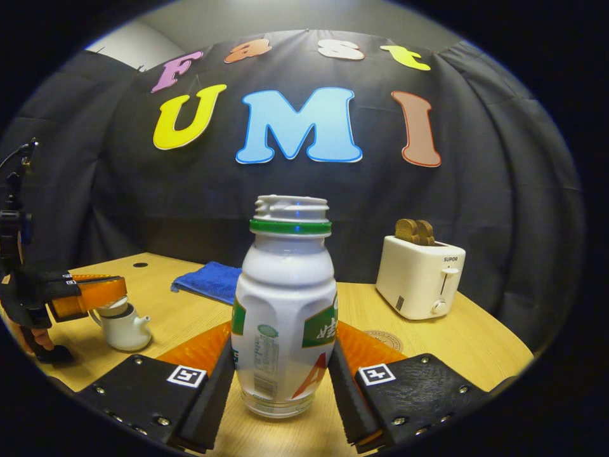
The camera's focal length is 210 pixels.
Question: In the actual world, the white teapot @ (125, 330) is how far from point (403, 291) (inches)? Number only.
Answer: 17.6

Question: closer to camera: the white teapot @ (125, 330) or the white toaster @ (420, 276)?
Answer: white teapot

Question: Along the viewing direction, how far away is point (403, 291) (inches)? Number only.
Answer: 13.2

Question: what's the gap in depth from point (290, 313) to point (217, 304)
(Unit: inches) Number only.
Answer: 11.1

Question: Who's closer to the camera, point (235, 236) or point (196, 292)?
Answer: point (196, 292)

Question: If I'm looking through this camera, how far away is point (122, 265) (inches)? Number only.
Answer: 18.9

